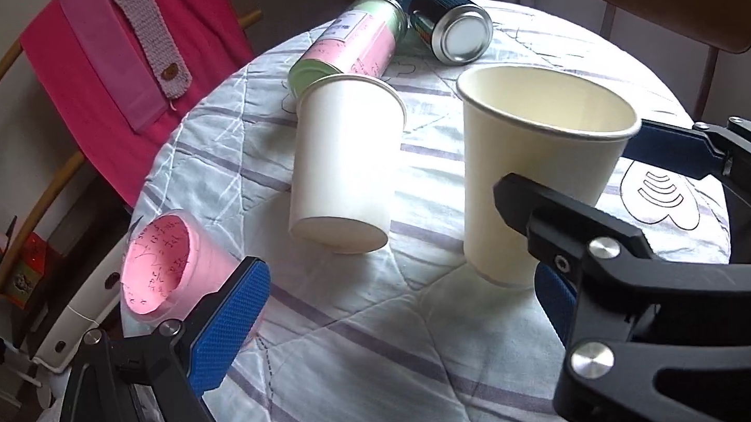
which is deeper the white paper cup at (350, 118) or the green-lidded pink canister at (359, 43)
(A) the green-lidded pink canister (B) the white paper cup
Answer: A
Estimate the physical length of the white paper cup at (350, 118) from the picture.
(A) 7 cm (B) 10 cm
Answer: B
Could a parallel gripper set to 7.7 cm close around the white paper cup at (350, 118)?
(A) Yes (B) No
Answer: A
